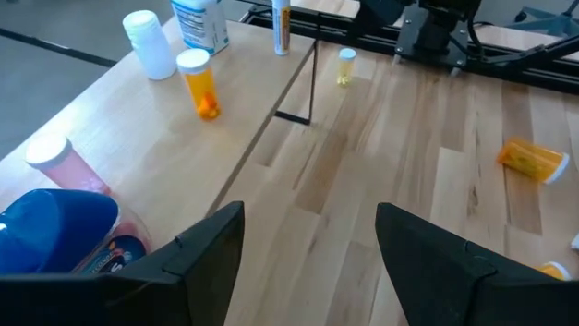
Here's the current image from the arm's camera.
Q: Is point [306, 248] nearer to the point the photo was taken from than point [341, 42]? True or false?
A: True
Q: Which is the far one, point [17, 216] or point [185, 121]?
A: Point [185, 121]
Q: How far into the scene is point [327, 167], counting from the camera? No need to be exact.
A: 0.43 meters
